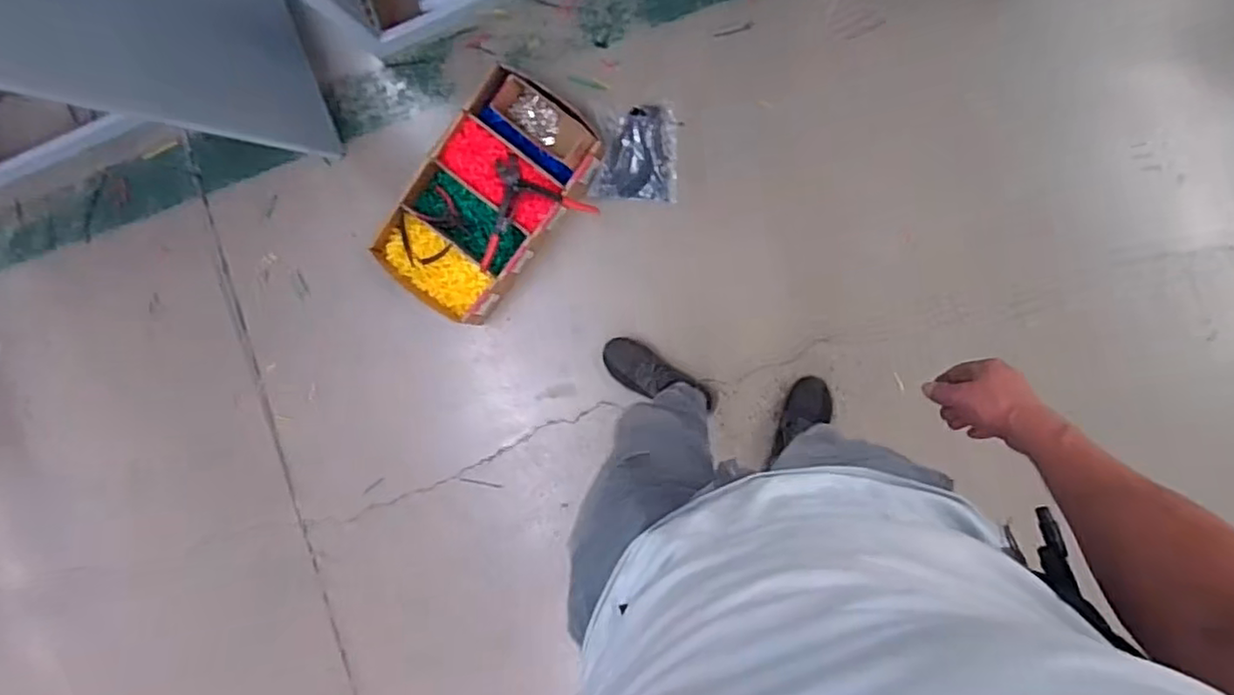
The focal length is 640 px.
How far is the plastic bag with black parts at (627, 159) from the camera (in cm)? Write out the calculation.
Opposite edges: (639, 104), (639, 200)
True span parallel to the image plane ≈ 21.0 cm
Span in the image = 200 − 104 = 96 px
Distance from the camera = focal length × true span / span in the image = 640 × 21.0 / 96 = 140.0 cm
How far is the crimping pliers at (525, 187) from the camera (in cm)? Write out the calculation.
Opposite edges: (480, 269), (596, 207)
True span parallel to the image plane ≈ 27.7 cm
Span in the image = √((596 − 480)² + (269 − 207)²) = 132 px
Distance from the camera = focal length × true span / span in the image = 640 × 27.7 / 132 = 134.3 cm
